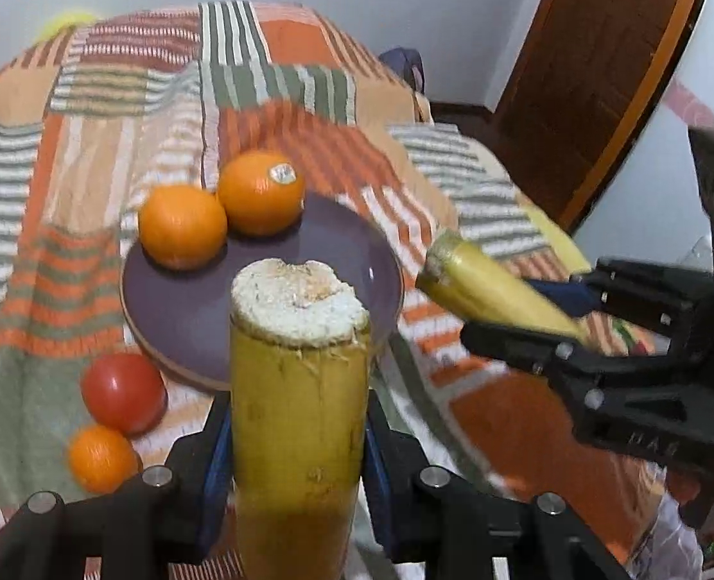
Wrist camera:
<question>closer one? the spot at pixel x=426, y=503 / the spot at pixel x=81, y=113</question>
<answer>The nearer one is the spot at pixel x=426, y=503.</answer>
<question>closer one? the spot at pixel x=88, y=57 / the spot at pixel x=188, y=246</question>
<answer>The nearer one is the spot at pixel x=188, y=246.</answer>
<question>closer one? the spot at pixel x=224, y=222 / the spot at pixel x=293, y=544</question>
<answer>The nearer one is the spot at pixel x=293, y=544.</answer>
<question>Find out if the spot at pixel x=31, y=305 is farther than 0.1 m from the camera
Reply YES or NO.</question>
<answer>YES</answer>
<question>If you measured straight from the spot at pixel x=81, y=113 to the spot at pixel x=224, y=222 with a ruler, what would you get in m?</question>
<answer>roughly 0.274 m</answer>
